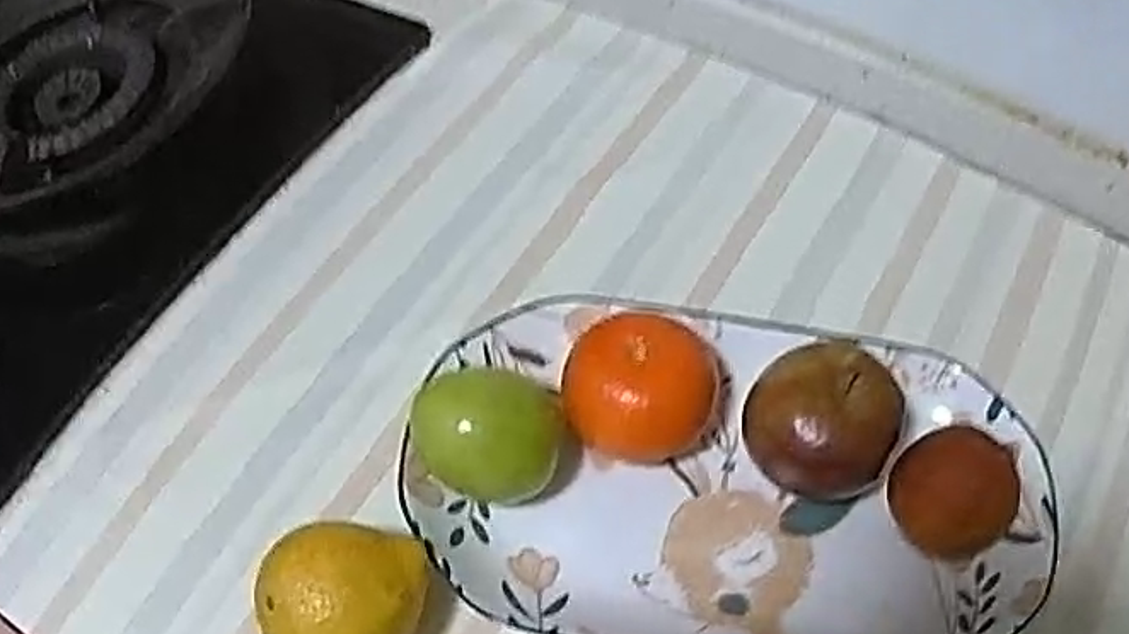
Please tell me the depth of the dark red apple located at (x=819, y=420) as seen from the camera. Answer in cm. 40.4 cm
From the camera's point of view, which is nearer: the reddish orange located at (x=955, y=488) or the gas stove located at (x=48, y=126)? the reddish orange
I'd like to know the width of the dark red apple located at (x=819, y=420). Answer in cm. 6.0 cm
Which is nearer in depth, the lemon located at (x=341, y=599) or the oval floral plate located at (x=816, y=621)? the lemon
Let me know the depth of the green apple located at (x=486, y=437). Answer in cm. 39.8 cm
